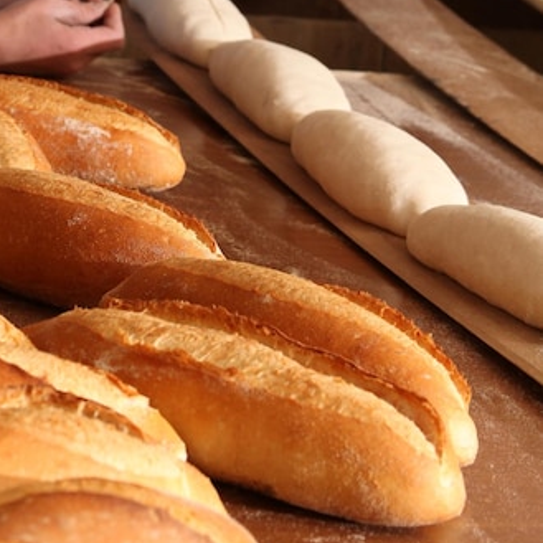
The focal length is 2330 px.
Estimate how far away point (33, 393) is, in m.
1.455
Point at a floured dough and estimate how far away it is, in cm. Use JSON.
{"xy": [373, 167], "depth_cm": 209.0}
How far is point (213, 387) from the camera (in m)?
1.551
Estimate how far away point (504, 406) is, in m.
1.717
